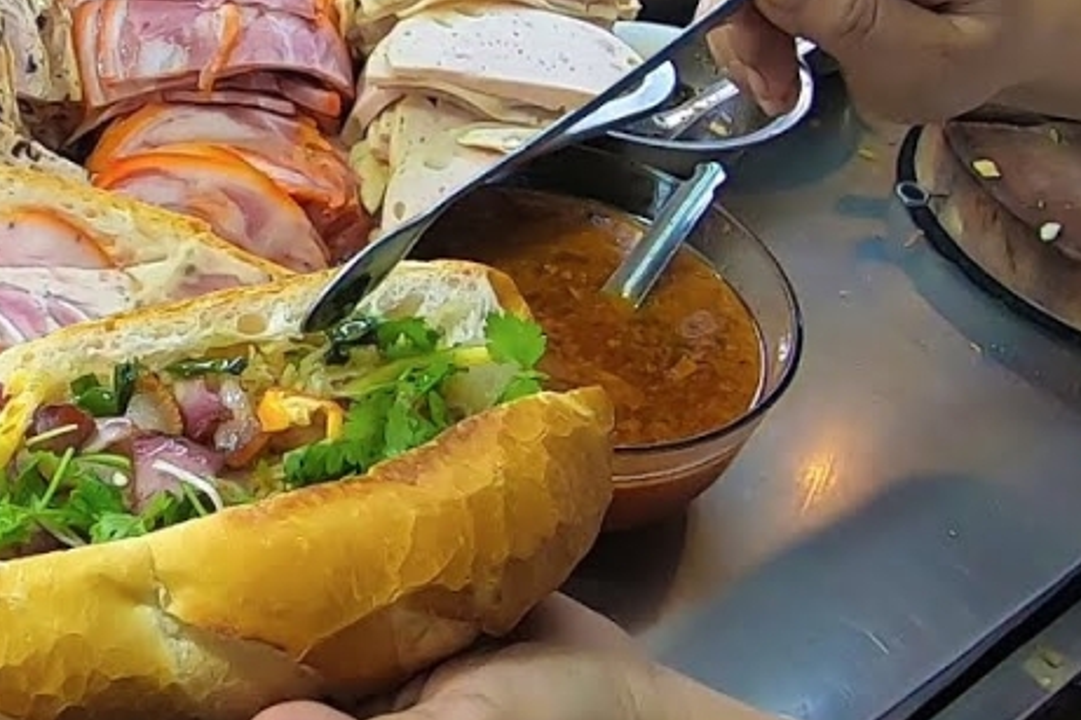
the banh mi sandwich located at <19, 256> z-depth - 67.3 centimetres
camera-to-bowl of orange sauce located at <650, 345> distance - 71.2 centimetres
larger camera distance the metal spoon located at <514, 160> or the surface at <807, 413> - the surface at <807, 413>
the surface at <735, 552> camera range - 72.6 centimetres
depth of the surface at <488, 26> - 77.4 centimetres
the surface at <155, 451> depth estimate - 58.3 centimetres
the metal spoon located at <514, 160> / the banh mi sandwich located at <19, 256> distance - 15.2 centimetres
